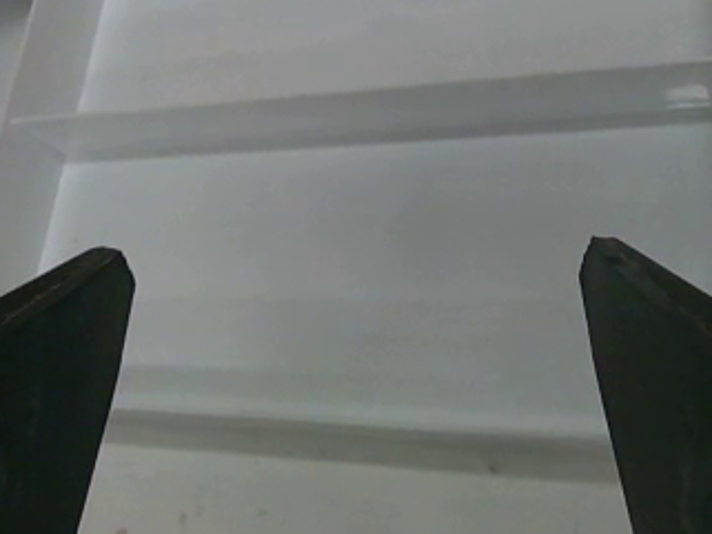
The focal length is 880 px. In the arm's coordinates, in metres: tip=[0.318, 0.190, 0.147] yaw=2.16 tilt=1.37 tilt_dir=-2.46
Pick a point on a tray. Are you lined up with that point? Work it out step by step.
Tray: pixel (391, 32)
Spot straight below the gripper: (538, 399)
Offset right in the picture ≈ -0.041 m
Offset up in the picture ≈ 0.135 m
Picture right, in the arm's axes = (cos(yaw), sin(yaw)) = (cos(2.16), sin(2.16)) = (-0.556, 0.831)
Picture up, in the arm's axes = (-sin(yaw), cos(yaw)) = (-0.831, -0.556)
Move = offset right × picture right + offset up × picture up = -0.041 × (-0.556, 0.831) + 0.135 × (-0.831, -0.556) = (-0.089, -0.109) m
New position = tip + move = (0.318, 0.190) + (-0.089, -0.109) = (0.229, 0.081) m
Distance to move = √((-0.089)² + (-0.109)²) = 0.141 m
Lined up (within 0.02 m)? 0.141 ≥ 0.02, so no
